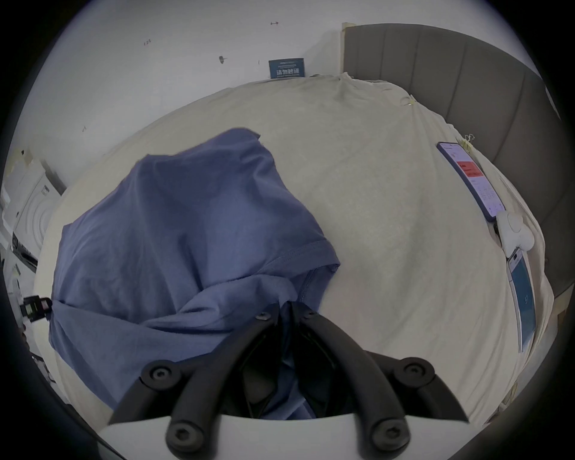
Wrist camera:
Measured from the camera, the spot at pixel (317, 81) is 45.6 cm away.
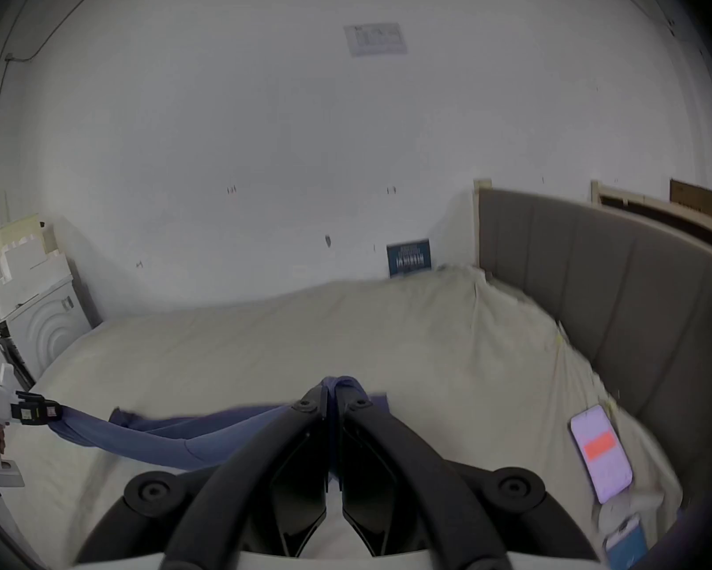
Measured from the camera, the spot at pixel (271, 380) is 51.6 cm away.
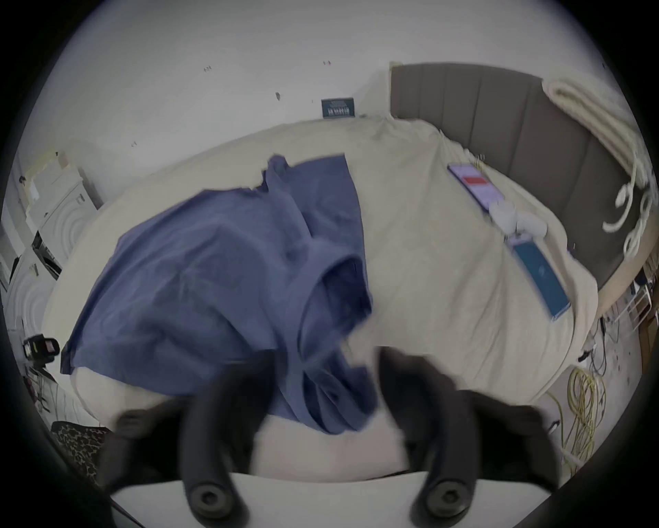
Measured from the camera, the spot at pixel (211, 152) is 68.9 cm away.
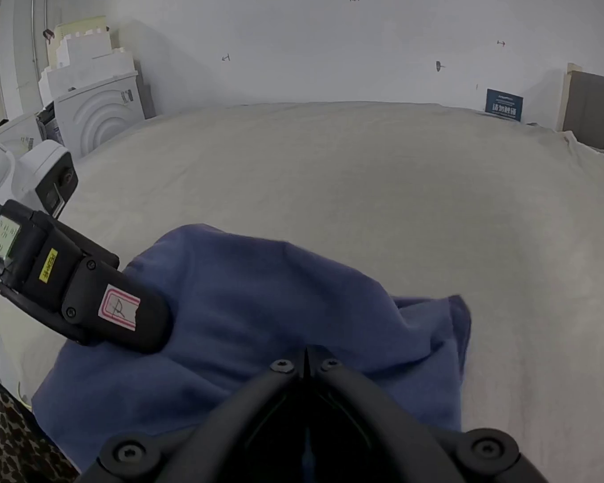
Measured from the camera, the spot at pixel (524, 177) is 28.6 cm away.
